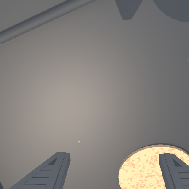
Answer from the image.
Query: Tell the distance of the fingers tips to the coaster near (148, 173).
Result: roughly 6.0 inches
